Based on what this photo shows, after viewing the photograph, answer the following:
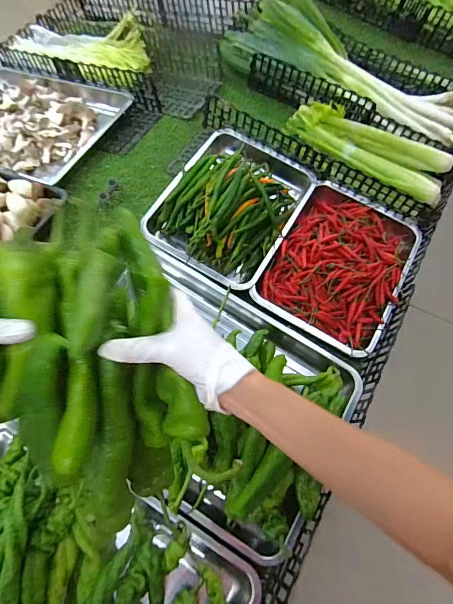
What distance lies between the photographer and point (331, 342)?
794 millimetres

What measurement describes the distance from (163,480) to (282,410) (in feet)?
0.61

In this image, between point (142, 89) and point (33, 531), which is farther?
point (142, 89)

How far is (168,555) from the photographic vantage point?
617 mm

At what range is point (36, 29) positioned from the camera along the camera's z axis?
1180 millimetres

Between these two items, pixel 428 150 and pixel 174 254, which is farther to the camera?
pixel 428 150

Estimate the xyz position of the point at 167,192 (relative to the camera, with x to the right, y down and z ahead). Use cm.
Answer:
(-13.2, -24.6, 87.5)

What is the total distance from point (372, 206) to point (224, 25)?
2.257 feet

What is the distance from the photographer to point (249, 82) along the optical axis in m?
1.05

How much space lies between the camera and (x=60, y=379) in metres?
0.32

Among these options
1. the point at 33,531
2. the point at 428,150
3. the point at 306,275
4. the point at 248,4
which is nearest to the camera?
the point at 33,531

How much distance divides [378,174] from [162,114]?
1.859 ft

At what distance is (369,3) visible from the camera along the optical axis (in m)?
1.14

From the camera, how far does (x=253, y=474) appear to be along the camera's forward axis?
62.0cm

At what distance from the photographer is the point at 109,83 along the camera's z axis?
39.88 inches

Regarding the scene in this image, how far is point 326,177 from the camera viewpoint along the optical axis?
0.93 meters

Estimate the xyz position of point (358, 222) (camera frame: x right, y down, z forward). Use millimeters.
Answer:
(295, -179, 882)

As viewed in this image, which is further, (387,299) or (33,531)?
(387,299)

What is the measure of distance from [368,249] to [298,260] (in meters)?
0.16

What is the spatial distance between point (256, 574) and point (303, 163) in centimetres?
83.0

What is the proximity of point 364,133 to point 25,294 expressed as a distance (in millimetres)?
918

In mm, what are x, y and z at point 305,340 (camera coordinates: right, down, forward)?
(163, 81, 811)

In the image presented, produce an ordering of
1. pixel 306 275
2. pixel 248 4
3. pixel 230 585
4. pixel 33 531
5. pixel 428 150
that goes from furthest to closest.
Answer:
pixel 248 4 → pixel 428 150 → pixel 306 275 → pixel 230 585 → pixel 33 531
